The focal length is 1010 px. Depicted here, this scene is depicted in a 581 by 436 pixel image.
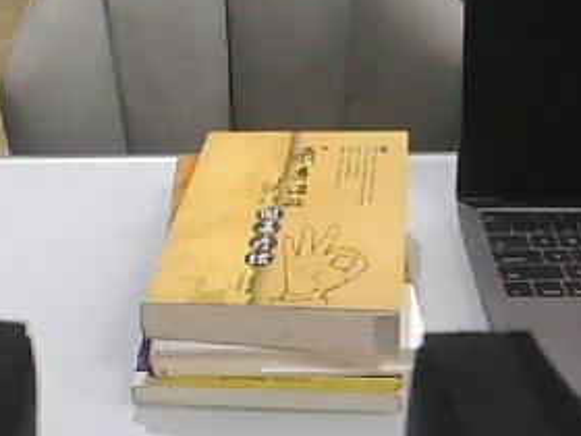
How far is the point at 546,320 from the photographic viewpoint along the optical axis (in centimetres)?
64.2

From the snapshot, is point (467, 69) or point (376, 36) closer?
point (467, 69)

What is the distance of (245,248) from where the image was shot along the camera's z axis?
61.0 cm

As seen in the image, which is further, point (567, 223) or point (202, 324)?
point (567, 223)

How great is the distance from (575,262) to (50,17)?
1.846 feet

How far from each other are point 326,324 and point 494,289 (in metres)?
0.16

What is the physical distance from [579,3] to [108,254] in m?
0.37

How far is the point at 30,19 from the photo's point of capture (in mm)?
984

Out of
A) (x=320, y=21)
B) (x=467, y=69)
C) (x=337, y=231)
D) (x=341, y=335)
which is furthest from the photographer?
(x=320, y=21)

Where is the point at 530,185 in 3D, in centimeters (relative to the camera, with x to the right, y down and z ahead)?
(17.4, -2.4, 75.6)

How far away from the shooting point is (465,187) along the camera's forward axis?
29.81 inches

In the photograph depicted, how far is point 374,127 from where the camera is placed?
1071 mm

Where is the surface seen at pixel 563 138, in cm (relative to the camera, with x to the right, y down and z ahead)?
(19.5, -5.8, 74.3)

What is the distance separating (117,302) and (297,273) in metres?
0.15

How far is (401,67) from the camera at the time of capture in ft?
3.38

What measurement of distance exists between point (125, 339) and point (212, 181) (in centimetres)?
12.0

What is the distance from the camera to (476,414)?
97 mm

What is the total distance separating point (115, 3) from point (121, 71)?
0.234 feet

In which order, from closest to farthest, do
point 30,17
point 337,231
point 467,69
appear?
point 337,231 < point 467,69 < point 30,17

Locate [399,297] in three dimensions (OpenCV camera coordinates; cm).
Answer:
(5.9, 4.3, 56.1)

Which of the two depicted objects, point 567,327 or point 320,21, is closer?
point 567,327

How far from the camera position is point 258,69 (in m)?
1.10

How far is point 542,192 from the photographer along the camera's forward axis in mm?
758
